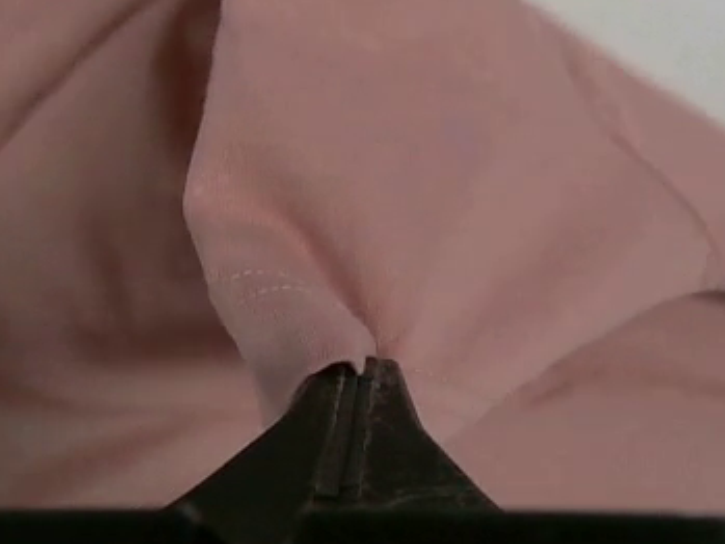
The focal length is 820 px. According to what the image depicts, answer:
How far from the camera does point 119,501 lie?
266mm

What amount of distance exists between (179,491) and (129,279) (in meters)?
0.076

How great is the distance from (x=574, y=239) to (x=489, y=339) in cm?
5.1

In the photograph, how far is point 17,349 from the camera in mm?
242

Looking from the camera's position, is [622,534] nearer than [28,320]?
Yes

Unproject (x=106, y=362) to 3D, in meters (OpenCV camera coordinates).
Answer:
(-0.078, 0.028, 0.253)

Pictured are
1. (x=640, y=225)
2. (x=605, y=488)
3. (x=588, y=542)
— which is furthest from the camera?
(x=605, y=488)

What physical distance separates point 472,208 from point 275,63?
83mm

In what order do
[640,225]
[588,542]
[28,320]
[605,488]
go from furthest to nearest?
[605,488] > [640,225] > [28,320] > [588,542]

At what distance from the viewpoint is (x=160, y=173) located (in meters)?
0.244

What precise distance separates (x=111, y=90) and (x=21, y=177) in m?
0.035

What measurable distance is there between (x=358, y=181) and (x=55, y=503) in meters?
0.139

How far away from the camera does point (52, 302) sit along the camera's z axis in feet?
0.794

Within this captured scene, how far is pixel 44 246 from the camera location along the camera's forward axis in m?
0.237

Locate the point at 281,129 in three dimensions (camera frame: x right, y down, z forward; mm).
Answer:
(-23, -40, 232)

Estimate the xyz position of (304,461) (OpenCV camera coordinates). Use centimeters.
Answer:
(-0.7, 2.2, 9.4)

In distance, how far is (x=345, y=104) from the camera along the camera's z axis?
0.252m

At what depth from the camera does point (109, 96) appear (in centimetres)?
23.3

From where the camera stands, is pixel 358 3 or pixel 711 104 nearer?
pixel 358 3

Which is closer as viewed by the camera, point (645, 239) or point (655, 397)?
point (645, 239)

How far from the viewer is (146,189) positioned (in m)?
0.244

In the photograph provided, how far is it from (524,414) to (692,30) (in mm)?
167

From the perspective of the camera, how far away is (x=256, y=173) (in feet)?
0.703
